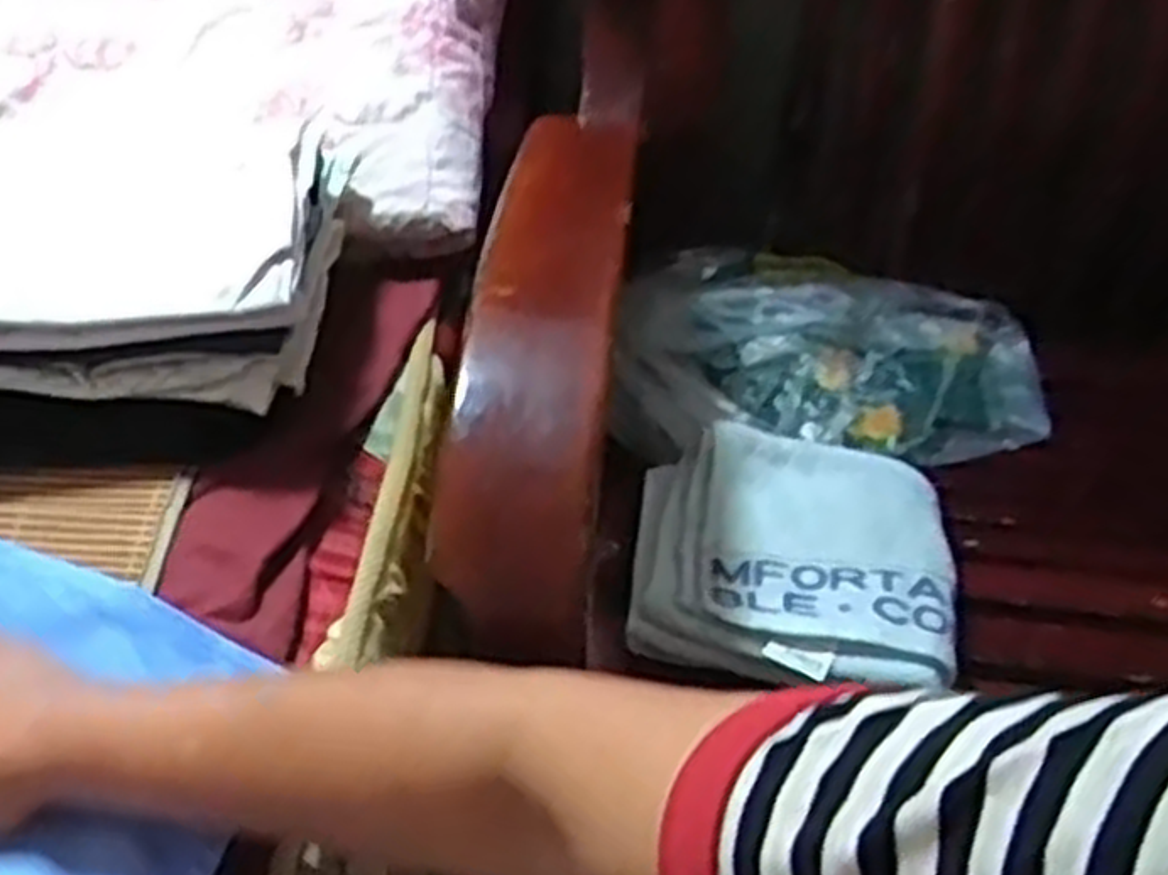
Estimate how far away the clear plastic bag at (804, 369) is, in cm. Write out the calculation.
Edges: (613, 358), (1036, 361)
True size ~ 31.0 cm
Apparent size = sqrt((1036 - 613)**2 + (361 - 358)**2) = 423 px
Focal length ~ 1270 px
Distance from the camera = focal length * true size / apparent size = 1270 * 31.0 / 423 = 93.1 cm
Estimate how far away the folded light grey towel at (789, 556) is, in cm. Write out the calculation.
Edges: (632, 560), (954, 560)
True size ~ 19.6 cm
Apparent size = 954 - 632 = 322 px
Distance from the camera = focal length * true size / apparent size = 1270 * 19.6 / 322 = 77.3 cm
